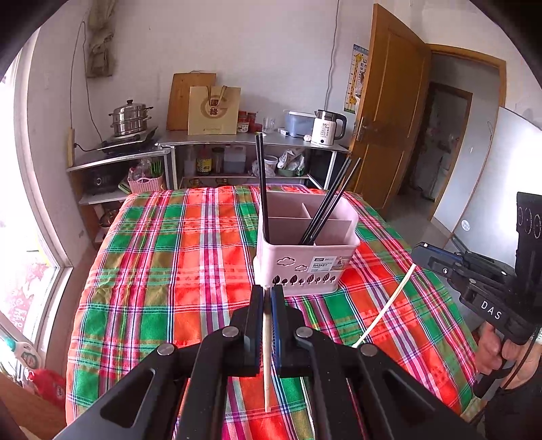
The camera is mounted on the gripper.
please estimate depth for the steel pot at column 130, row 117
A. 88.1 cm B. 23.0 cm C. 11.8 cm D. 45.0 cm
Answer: A.
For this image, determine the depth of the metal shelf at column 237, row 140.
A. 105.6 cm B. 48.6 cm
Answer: A.
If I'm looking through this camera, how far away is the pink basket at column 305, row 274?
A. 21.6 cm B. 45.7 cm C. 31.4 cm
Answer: C.
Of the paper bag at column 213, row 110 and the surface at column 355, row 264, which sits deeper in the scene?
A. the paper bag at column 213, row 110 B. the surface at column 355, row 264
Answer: A.
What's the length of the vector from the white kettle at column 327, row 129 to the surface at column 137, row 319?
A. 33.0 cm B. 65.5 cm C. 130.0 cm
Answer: C.
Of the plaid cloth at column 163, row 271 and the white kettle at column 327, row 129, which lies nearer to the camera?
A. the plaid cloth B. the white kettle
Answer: A.
